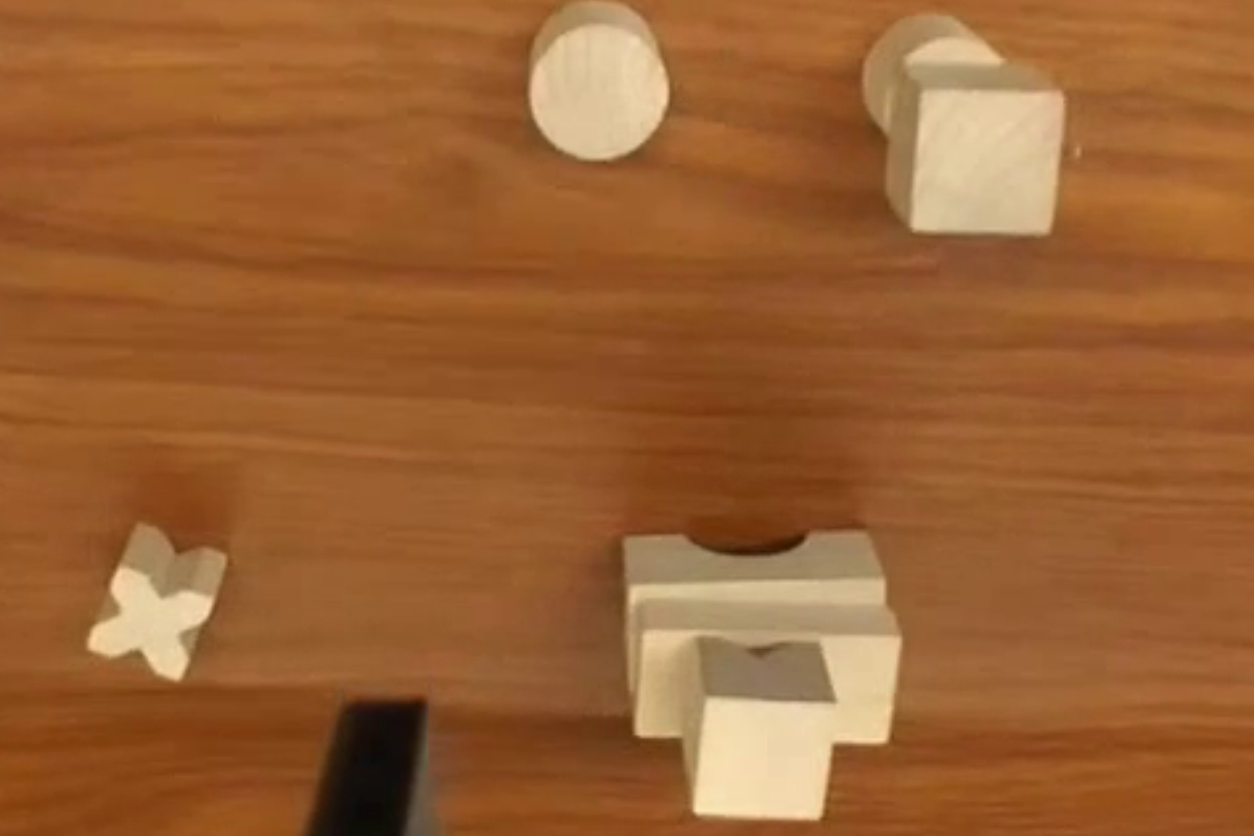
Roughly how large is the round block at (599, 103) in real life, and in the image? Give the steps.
Real size ≈ 3.3 cm
Opposite edges: (599, 1), (599, 160)
Size in the image = 160 − 1 = 159 px
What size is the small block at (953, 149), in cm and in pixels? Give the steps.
Real size ≈ 3.4 cm
Opposite edges: (890, 149), (1062, 149)
Size in the image = 1062 − 890 = 172 px
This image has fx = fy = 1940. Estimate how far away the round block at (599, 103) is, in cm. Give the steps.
Distance from the camera = focal length × real size ÷ size in the image = 1940 × 3.3 ÷ 159 = 40.3 cm
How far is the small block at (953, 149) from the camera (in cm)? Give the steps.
Distance from the camera = focal length × real size ÷ size in the image = 1940 × 3.4 ÷ 172 = 38.3 cm
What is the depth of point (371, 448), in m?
0.475
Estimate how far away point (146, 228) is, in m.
0.450
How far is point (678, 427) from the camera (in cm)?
47.5
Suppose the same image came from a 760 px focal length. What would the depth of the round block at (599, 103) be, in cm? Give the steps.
Distance from the camera = focal length × real size ÷ size in the image = 760 × 3.3 ÷ 159 = 15.8 cm
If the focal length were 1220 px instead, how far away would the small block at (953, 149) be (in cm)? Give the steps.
Distance from the camera = focal length × real size ÷ size in the image = 1220 × 3.4 ÷ 172 = 24.1 cm
